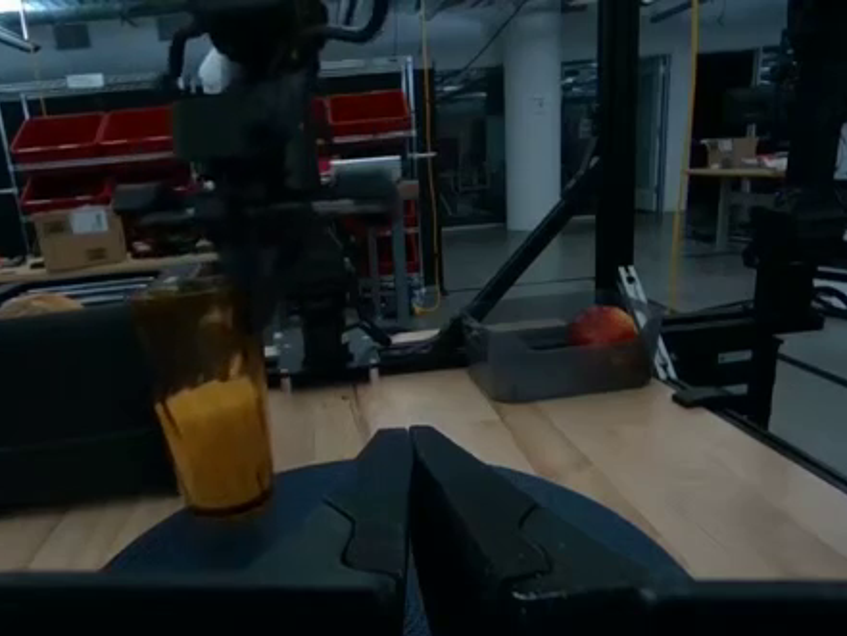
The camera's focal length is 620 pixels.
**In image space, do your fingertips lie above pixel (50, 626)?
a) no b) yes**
b

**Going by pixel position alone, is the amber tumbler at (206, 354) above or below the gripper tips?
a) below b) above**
b

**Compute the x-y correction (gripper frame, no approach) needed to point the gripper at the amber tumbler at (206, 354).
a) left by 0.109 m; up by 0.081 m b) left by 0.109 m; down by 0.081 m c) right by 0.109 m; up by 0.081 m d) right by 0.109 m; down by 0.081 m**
b

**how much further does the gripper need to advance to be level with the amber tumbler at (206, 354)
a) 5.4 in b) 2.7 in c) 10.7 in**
c

